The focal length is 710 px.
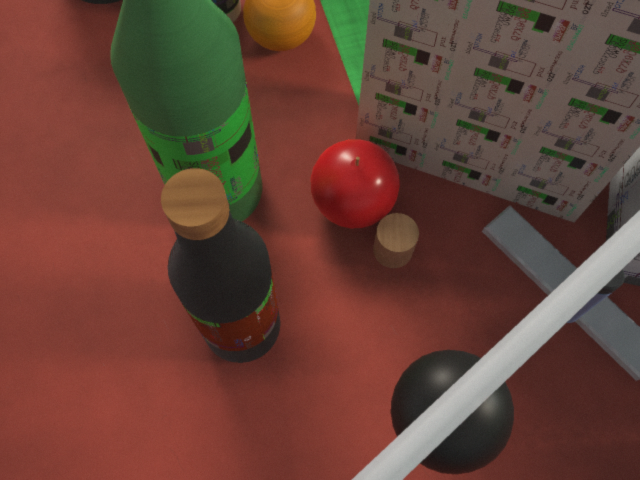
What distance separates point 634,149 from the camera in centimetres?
46.5

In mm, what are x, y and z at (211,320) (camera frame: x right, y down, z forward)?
(-65, 48, 424)

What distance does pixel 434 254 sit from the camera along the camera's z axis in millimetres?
568

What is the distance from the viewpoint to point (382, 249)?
0.54 meters

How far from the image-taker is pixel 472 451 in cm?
30.7

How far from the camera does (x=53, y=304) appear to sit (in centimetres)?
55.1

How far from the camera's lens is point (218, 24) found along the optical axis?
0.40 metres

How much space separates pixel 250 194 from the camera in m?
0.55

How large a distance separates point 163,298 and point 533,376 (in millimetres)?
289

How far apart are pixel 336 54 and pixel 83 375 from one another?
34.8 centimetres

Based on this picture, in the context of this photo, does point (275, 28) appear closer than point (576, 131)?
No

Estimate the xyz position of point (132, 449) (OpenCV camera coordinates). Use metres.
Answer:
(-0.135, 0.151, 0.512)

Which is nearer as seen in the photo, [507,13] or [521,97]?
[507,13]

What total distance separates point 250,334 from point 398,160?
21.1 cm

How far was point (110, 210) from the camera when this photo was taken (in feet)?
1.91

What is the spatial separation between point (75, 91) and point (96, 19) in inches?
3.08

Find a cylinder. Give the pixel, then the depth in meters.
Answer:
(395, 240), 0.533 meters

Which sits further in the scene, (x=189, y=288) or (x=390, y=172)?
(x=390, y=172)

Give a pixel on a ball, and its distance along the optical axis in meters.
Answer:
[473, 433], 0.304 meters
